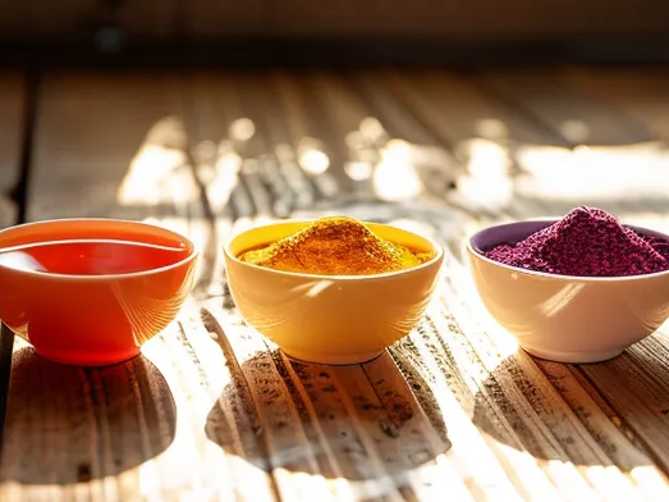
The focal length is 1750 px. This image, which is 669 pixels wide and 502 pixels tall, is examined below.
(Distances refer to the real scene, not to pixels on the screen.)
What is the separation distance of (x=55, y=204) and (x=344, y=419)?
0.63 meters

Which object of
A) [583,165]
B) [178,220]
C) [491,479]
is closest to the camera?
[491,479]

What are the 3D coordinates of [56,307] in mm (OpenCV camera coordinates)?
(-153, 32, 958)

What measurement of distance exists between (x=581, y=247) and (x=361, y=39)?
1560 mm

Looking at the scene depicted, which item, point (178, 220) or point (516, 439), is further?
point (178, 220)

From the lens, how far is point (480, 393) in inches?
38.4

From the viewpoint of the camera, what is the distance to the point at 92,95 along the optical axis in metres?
2.19

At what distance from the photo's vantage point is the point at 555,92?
7.46 ft

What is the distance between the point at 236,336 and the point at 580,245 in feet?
0.70

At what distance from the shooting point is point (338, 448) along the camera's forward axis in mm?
883

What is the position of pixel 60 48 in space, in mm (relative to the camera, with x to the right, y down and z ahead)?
(-395, -293, 2501)

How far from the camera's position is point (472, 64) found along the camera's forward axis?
2.57m

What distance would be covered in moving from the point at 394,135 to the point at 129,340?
979 mm

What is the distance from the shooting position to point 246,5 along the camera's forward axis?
253 cm

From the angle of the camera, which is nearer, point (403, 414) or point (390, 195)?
point (403, 414)

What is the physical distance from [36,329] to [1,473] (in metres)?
0.16

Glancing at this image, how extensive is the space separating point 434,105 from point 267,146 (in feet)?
1.26

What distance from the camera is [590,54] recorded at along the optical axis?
8.54 feet

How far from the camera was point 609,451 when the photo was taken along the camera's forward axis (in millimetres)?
893

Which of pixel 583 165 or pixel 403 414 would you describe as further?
pixel 583 165

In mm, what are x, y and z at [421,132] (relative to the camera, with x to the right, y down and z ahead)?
(95, -131, 1942)

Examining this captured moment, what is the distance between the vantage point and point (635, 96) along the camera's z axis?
2255 millimetres

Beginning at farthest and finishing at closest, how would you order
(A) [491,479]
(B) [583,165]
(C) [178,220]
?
(B) [583,165]
(C) [178,220]
(A) [491,479]
